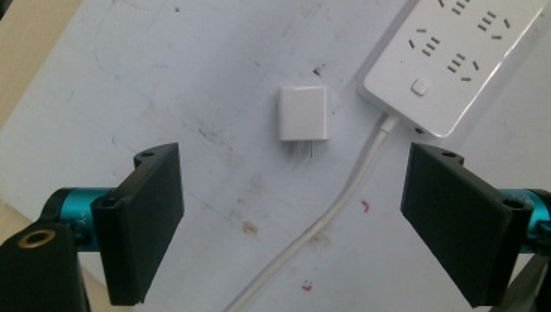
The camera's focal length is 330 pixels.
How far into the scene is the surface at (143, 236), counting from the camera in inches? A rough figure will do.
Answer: 3 inches.
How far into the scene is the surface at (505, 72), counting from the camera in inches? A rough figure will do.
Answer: 12 inches.
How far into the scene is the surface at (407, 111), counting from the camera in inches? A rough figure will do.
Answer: 11 inches.
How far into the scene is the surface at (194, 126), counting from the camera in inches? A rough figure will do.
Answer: 13 inches.
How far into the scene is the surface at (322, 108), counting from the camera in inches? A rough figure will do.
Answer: 12 inches.
